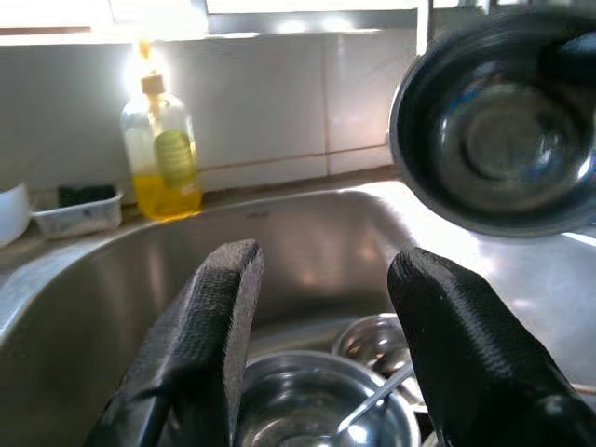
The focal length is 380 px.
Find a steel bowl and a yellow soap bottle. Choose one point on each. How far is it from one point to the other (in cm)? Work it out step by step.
Steel bowl: at (299, 393), depth ≈ 36.0 cm
Yellow soap bottle: at (155, 125), depth ≈ 40.9 cm
Difference in the image plane ≈ 31.0 cm
Depth difference = 40.9 − 36.0 = 4.9 cm
Straight-line distance = √(difference in the image plane² + depth difference²) = √(31.0² + 4.9²) = 31.4 cm
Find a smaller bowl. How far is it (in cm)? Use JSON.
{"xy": [373, 342], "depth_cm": 45.0}
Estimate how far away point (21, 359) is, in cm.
25.2
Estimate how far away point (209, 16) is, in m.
0.505
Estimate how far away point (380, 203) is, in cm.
49.3
